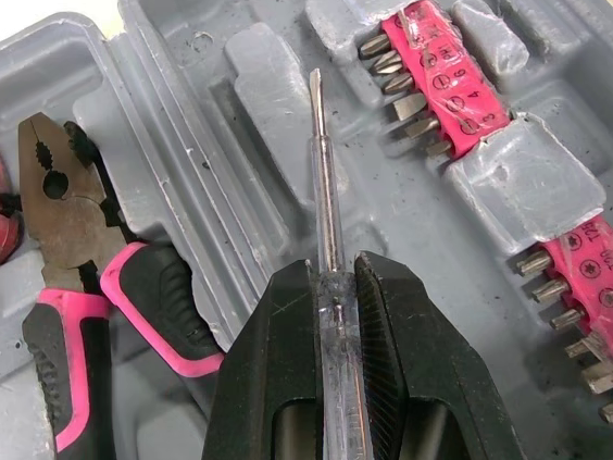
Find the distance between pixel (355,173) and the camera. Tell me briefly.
In camera coordinates, pixel (355,173) has a depth of 0.124 meters.
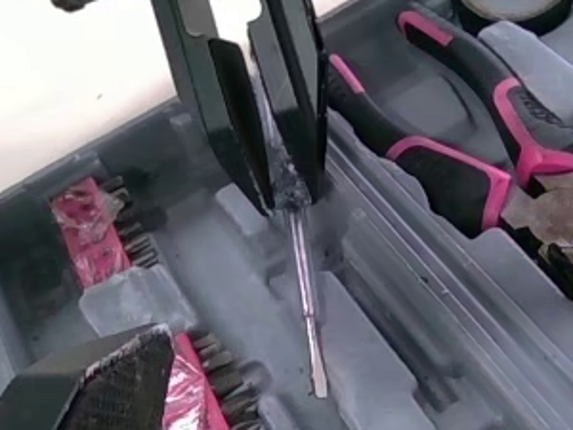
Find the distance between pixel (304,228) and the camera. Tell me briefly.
In camera coordinates, pixel (304,228) has a depth of 0.220 meters.
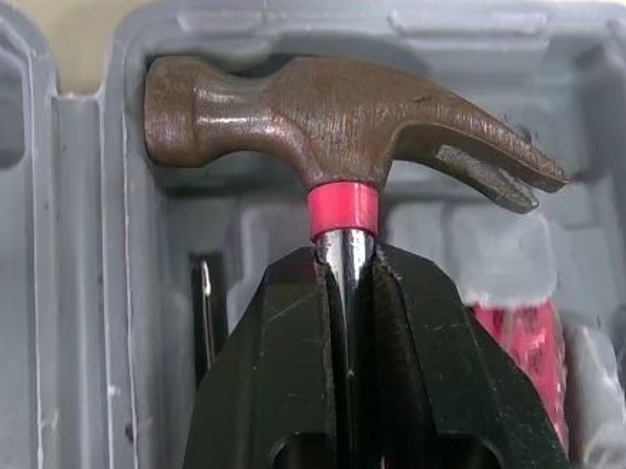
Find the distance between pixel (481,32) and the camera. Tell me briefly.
In camera coordinates, pixel (481,32) has a depth of 0.116 meters.
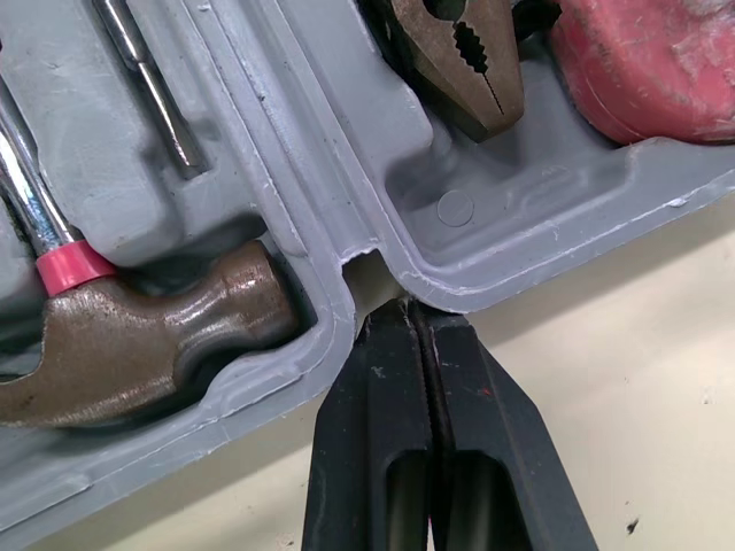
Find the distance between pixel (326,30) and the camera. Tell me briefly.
In camera coordinates, pixel (326,30) has a depth of 0.088 meters.
